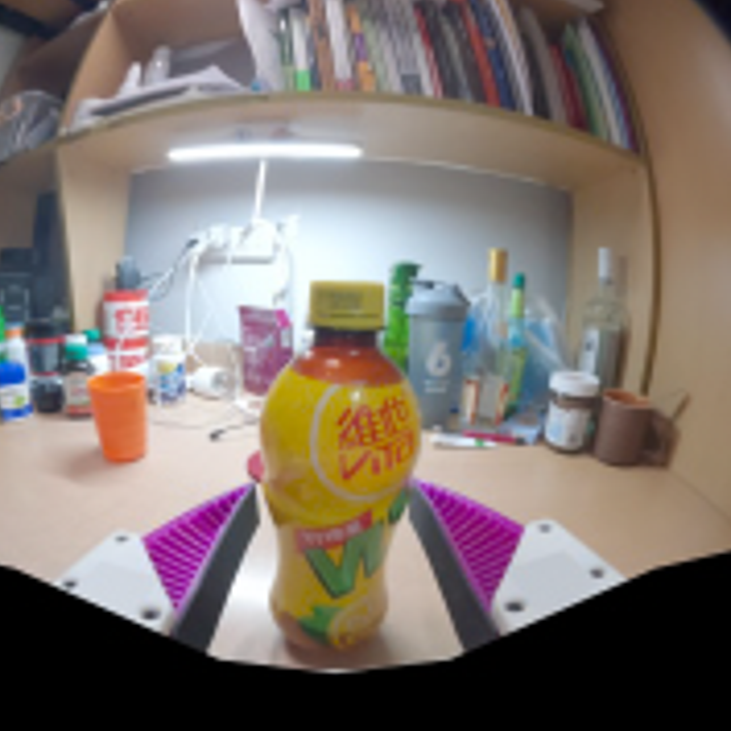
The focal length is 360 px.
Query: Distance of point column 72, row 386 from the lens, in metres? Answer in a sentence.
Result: From the viewpoint of this photo, point column 72, row 386 is 0.395 m away.
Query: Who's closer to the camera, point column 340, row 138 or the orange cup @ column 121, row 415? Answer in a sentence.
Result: Between point column 340, row 138 and the orange cup @ column 121, row 415, the one that comes first in depth is the orange cup @ column 121, row 415.
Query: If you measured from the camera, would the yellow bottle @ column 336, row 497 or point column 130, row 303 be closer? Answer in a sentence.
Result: Comparing how far the yellow bottle @ column 336, row 497 and point column 130, row 303 are from the camera, the nearer is the yellow bottle @ column 336, row 497.
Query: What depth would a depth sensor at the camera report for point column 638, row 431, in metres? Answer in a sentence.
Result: From the lens, point column 638, row 431 is about 0.386 m away.
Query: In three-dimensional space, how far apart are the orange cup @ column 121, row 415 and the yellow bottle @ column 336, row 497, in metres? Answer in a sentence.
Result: Measured in 3D, the distance from the orange cup @ column 121, row 415 to the yellow bottle @ column 336, row 497 is 0.325 m.
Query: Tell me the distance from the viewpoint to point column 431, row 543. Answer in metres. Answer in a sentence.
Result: Measured from the camera, point column 431, row 543 is 0.121 m away.
